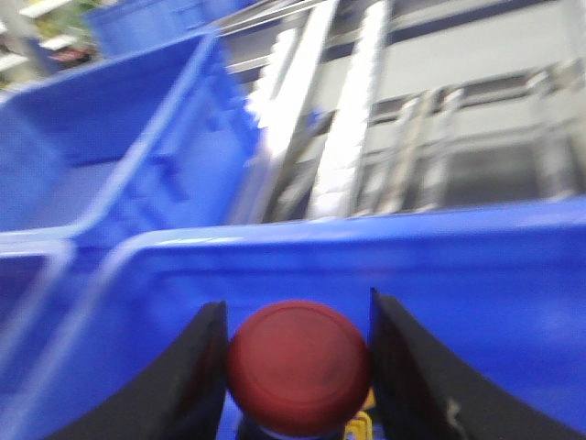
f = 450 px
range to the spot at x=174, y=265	13 inches
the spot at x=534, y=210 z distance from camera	9 inches
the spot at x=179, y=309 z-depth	14 inches
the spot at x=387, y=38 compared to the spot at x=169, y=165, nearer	the spot at x=169, y=165
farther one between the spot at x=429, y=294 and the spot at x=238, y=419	the spot at x=429, y=294
